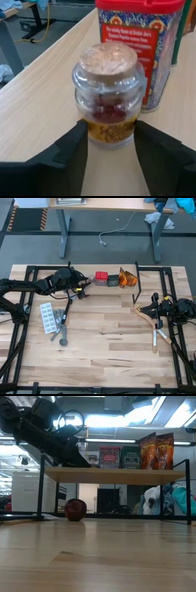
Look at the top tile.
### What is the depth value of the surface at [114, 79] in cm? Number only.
8.4

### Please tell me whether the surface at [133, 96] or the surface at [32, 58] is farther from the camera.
surface at [32, 58]

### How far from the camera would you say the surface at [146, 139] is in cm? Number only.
8.2

